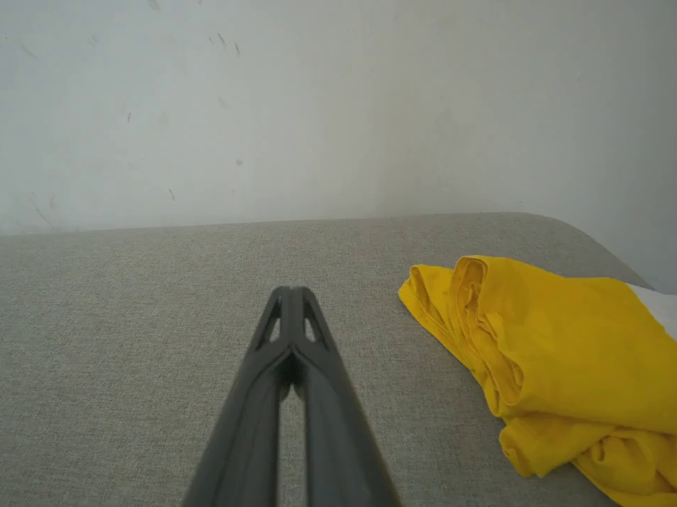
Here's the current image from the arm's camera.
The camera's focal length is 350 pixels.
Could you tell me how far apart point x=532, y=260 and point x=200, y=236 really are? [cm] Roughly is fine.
36 cm
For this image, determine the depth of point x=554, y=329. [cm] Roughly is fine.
24 cm
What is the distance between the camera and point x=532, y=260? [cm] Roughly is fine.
37 cm
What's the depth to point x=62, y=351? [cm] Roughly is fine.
24 cm
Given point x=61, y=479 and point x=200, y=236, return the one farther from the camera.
Point x=200, y=236
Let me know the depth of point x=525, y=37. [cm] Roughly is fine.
45 cm
